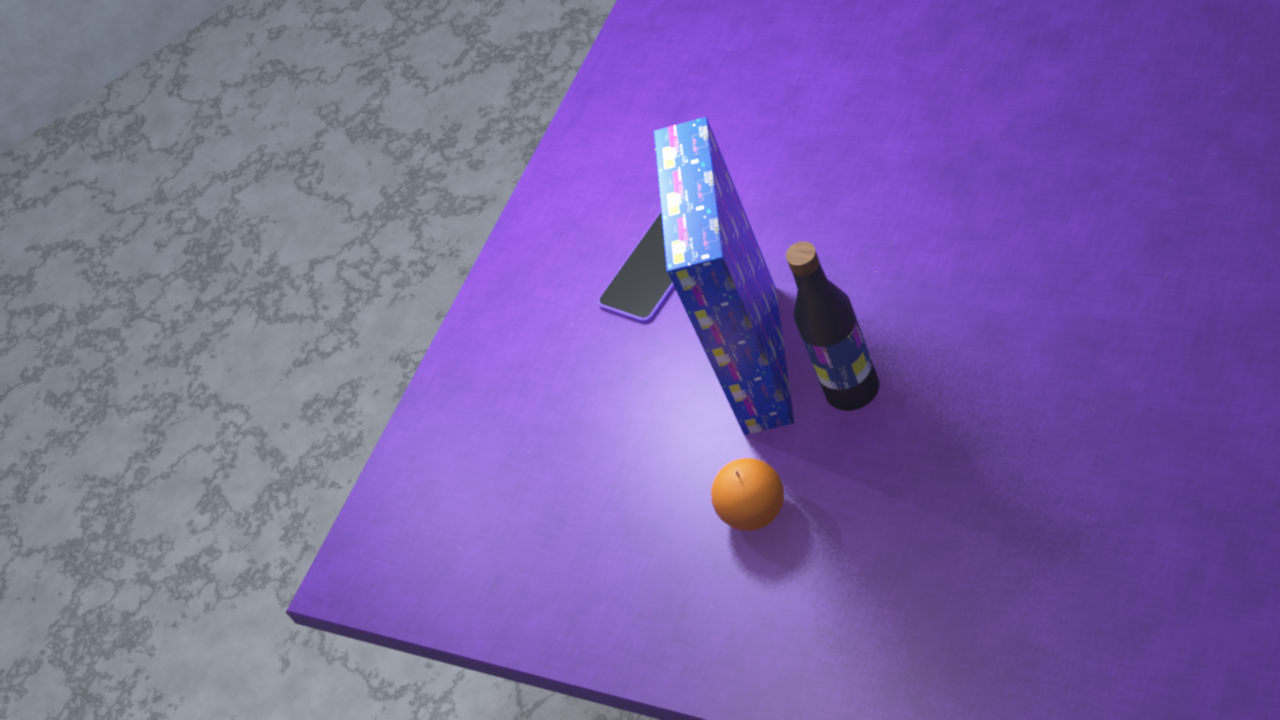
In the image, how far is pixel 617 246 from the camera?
92.82 inches

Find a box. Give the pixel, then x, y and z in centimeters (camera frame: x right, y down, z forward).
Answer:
(722,276), at (8.0, -8.1, 193.1)

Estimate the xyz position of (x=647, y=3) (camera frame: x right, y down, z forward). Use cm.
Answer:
(1.0, -46.6, 259.9)

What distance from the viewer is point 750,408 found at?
2.099 metres

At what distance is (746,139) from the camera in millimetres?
2398

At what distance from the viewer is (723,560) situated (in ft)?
6.724

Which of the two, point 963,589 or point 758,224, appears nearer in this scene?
point 963,589

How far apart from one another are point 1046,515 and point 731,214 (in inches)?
17.22

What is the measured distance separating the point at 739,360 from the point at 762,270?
0.551ft

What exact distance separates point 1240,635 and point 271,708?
6.113 feet

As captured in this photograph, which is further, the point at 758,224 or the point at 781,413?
the point at 758,224

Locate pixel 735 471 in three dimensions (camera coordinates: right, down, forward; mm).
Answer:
(97, 113, 2012)

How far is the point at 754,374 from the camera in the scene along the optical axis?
6.740 feet

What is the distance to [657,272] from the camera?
7.554 feet

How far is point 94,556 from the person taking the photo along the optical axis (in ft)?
11.724

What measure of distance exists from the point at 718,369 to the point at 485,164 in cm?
190.6

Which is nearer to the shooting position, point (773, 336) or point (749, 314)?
point (749, 314)

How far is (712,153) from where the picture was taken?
2008 mm
